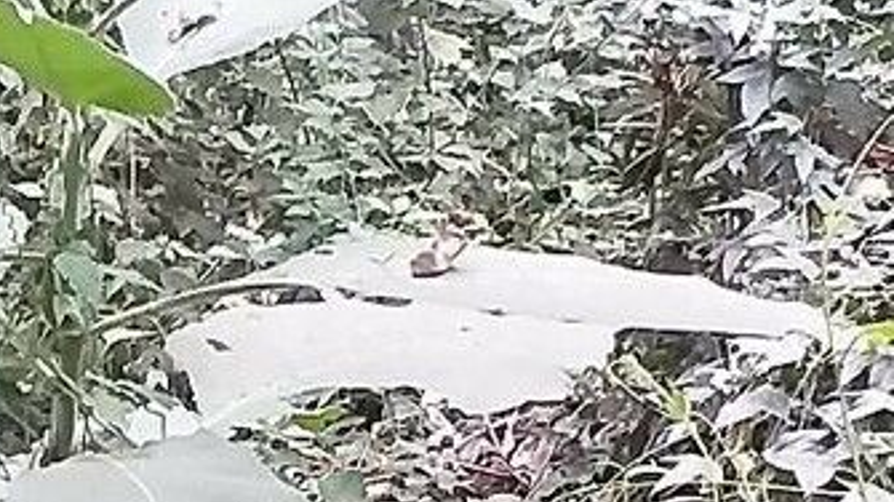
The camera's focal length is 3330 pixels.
The longest side of the large oval leaf near 444,327 is approximately 0.3m.
